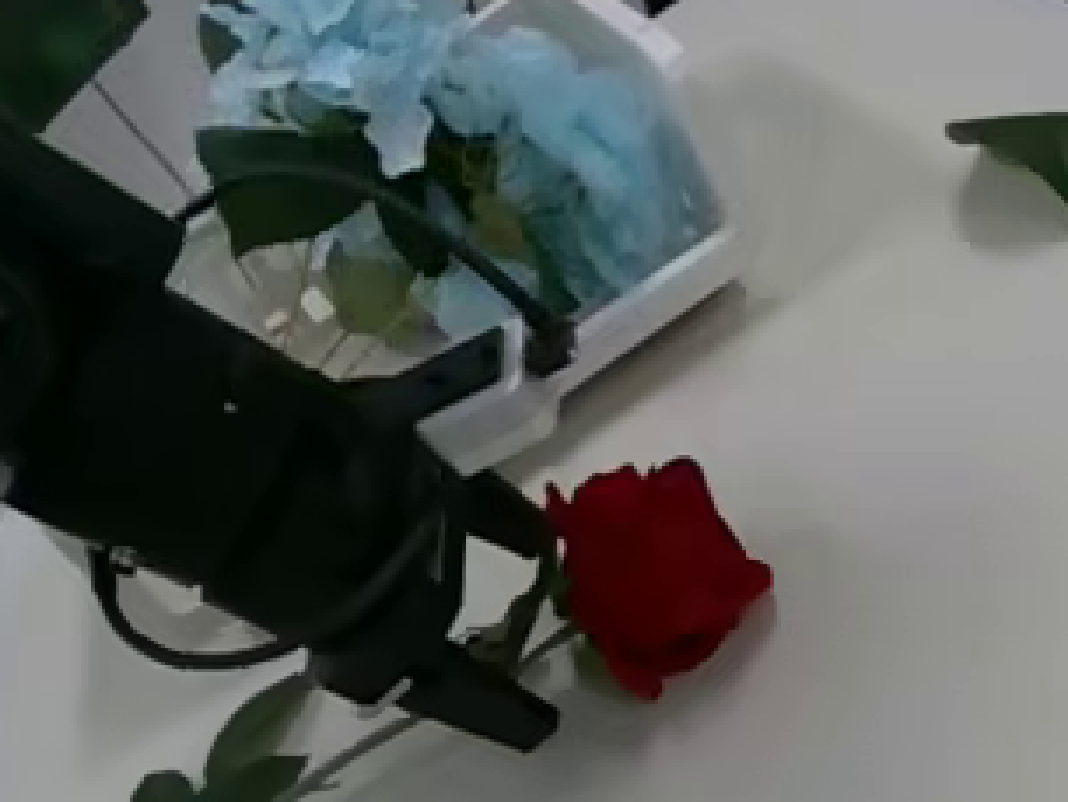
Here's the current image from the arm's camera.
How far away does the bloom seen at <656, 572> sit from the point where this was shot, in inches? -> Its depth is about 19.5 inches.
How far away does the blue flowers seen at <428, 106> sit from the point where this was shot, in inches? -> Its depth is about 25.6 inches.
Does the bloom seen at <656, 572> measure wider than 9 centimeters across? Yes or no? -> no
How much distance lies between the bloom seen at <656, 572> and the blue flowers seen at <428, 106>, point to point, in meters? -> I'd say 0.292 meters.
